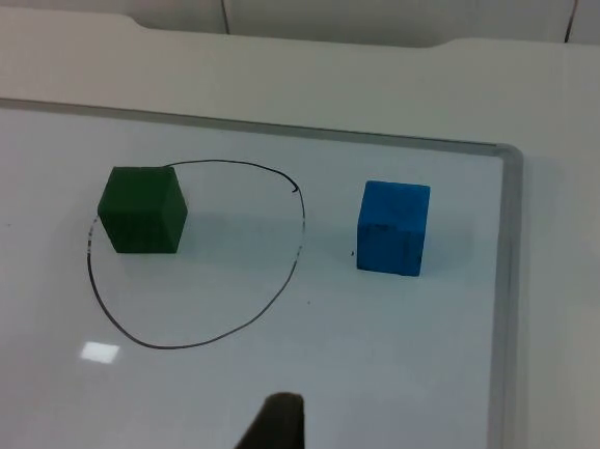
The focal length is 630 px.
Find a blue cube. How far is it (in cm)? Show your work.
Location: (392, 227)
Edges: (386, 273), (397, 183)
Apparent span = √((397 - 386)² + (273 - 183)²) = 91 px
True span ≈ 6.8 cm
Distance from the camera = focal length · true span / apparent span = 630 · 6.8 / 91 = 47.1 cm
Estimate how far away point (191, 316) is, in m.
0.46
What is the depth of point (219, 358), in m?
0.44
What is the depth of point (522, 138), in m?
0.59
